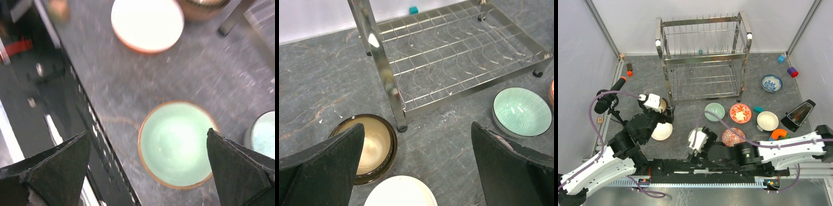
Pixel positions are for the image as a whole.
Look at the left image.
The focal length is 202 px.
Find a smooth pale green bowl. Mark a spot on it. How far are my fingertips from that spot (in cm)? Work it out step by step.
Where the fingertips would meet: pixel (148, 135), depth ≈ 15.0 cm
Smooth pale green bowl: pixel (173, 144), depth ≈ 30.6 cm
Ahead = object depth - fingertip depth = 30.6 - 15.0 = 15.6 cm
Right of the fingertips ≈ 3.6 cm
Down from the fingertips ≈ 3.2 cm
Total distance = √(ahead² + right² + down²) = √(15.6² + 3.6² + 3.2²) = 16.3 cm
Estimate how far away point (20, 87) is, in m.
0.31
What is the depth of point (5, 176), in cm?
6.6
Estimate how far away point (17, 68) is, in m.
0.31
